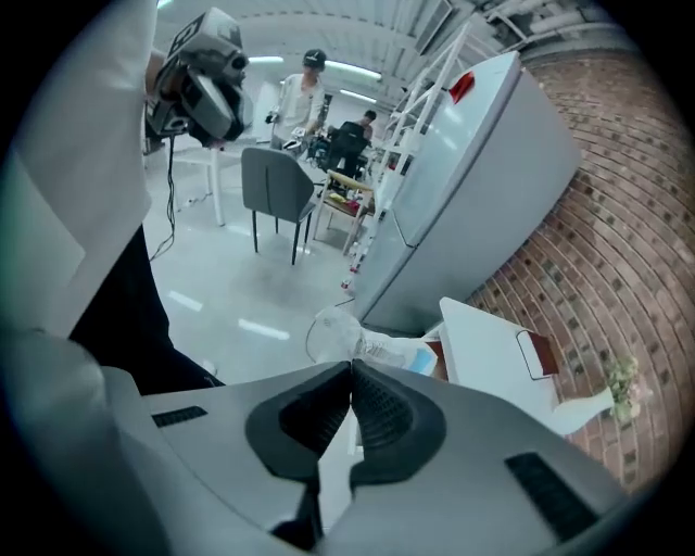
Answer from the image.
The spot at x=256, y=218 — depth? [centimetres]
175 cm
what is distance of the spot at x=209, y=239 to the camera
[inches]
53 in
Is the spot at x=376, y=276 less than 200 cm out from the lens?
Yes
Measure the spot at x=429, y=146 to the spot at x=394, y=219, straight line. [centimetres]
46 cm
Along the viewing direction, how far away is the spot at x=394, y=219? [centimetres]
95 cm
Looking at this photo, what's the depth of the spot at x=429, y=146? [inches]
27 in
